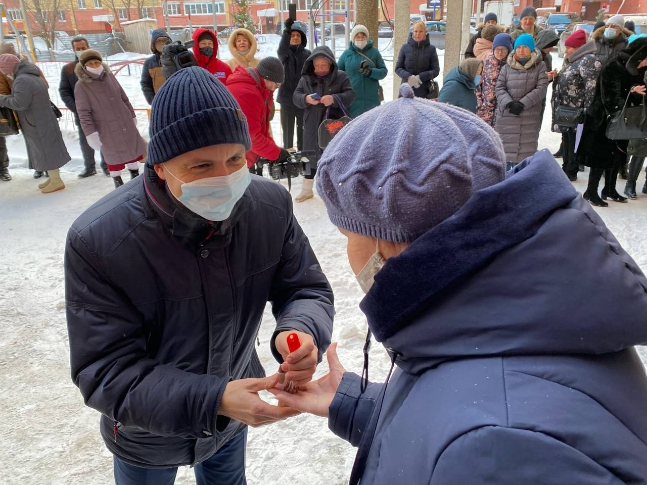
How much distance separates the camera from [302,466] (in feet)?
8.49

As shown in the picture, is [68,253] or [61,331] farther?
[61,331]

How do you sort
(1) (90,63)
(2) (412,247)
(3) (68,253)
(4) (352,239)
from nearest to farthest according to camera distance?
(2) (412,247), (4) (352,239), (3) (68,253), (1) (90,63)

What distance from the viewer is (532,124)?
19.5ft

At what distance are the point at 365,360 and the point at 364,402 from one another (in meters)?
0.20

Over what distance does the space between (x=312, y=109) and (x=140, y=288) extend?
16.2ft

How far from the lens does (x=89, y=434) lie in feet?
9.49

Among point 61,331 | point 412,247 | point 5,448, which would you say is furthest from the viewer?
point 61,331

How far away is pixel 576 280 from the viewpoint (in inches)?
28.1

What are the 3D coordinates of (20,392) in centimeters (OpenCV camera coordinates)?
(-202, 100, 325)

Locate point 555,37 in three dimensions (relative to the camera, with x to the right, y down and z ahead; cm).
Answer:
(327, -289, 686)

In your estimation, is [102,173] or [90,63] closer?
[90,63]

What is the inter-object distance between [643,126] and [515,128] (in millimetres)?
1316

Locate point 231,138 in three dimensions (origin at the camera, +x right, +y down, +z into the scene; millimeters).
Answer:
(-290, -328, 1529)

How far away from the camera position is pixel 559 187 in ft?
2.61

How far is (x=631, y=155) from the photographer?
18.6ft

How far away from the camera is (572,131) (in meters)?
6.16

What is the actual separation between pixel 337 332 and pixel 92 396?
7.79 ft

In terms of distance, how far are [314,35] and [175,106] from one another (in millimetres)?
11549

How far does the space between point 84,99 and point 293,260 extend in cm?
539

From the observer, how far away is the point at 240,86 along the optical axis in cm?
474

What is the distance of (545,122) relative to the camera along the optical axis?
1003 centimetres
